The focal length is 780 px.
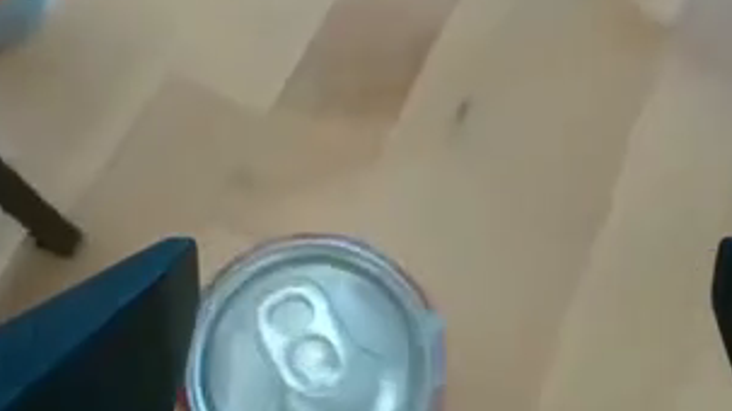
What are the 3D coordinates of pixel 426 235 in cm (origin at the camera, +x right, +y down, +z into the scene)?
(2.4, 1.1, 31.1)

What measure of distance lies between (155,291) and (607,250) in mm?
253

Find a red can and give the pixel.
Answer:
[310,361]

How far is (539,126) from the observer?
0.327 metres

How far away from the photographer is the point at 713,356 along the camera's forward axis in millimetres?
305

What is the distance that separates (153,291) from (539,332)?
0.234 m

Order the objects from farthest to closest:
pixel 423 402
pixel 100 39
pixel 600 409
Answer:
1. pixel 100 39
2. pixel 600 409
3. pixel 423 402

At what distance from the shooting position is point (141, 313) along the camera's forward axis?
88mm

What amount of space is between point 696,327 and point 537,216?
0.244 ft

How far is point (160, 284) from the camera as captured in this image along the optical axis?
9.3 centimetres

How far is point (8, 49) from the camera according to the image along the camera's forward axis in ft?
1.053

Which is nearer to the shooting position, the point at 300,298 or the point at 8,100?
the point at 300,298

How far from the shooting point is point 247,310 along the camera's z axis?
176mm

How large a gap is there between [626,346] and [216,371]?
188 mm

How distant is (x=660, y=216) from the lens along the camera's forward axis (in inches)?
12.57

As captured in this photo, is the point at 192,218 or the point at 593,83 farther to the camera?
the point at 593,83

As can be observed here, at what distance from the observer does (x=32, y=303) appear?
29.4 cm

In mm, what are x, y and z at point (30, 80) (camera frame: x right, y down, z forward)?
(-137, -51, 318)
